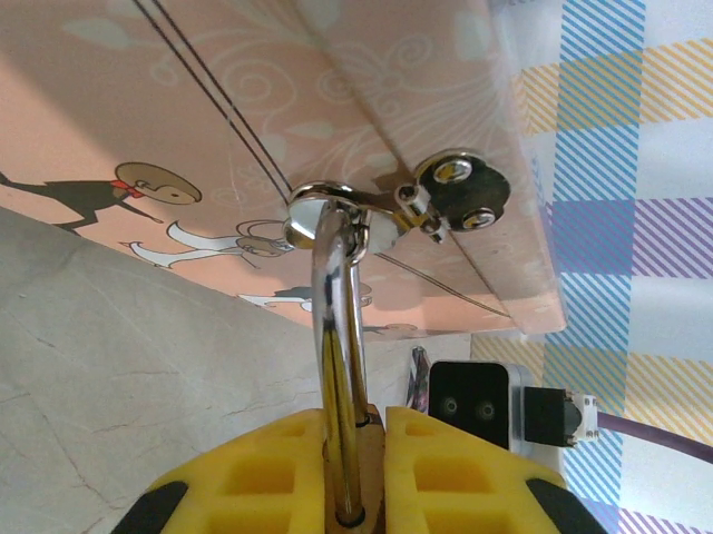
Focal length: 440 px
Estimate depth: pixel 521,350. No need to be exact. Seen from the camera, pixel 521,350 lies at a depth of 55 centimeters.
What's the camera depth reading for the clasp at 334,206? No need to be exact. From where the picture was taken, the clasp at 334,206 is about 7 centimeters away.
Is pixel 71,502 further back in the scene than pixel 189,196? Yep
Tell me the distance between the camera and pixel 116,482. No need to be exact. Judging by eye, pixel 116,482 is 14 centimeters from the camera.
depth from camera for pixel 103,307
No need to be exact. Pixel 103,307 sits 13 centimeters from the camera.
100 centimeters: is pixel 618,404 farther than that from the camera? Nope
